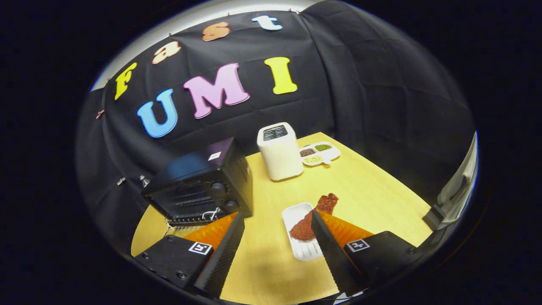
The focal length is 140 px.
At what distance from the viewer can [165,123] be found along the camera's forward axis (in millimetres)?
649

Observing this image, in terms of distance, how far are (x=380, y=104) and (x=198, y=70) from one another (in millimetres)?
1107

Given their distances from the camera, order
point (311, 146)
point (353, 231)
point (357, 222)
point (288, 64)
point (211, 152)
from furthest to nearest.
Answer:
point (288, 64) → point (311, 146) → point (211, 152) → point (357, 222) → point (353, 231)

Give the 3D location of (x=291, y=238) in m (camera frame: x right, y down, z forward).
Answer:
(0.031, 0.179, 0.225)

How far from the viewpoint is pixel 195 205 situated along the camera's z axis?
0.414 m

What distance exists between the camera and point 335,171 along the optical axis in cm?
41.5

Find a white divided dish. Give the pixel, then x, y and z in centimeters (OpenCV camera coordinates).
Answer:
(319, 153), at (17.0, -1.8, 51.1)

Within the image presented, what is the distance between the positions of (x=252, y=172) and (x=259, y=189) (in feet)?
0.472

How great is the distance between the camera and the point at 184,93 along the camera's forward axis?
61.9 cm

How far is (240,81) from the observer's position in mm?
692

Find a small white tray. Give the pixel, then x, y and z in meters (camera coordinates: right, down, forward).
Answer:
[306, 250], at (0.058, 0.198, 0.199)

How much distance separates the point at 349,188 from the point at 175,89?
40.91 inches

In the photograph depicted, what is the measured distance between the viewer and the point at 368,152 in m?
0.827

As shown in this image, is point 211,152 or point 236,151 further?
point 236,151

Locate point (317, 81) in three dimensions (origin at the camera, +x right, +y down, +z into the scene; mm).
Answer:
(299, -622, 801)

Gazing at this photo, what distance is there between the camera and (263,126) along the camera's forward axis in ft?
2.763

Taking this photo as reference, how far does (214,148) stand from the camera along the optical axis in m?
0.395

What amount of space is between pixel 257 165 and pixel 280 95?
52.6 centimetres

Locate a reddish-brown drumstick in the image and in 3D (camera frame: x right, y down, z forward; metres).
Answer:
(304,229), at (0.053, 0.152, 0.221)

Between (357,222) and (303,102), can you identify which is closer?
(357,222)

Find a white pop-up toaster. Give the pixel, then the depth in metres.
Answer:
(279, 151), 0.402 metres

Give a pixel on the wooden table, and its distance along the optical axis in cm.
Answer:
(372,199), 26.2 cm

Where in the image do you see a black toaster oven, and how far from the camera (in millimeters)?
(203, 186), 269 millimeters
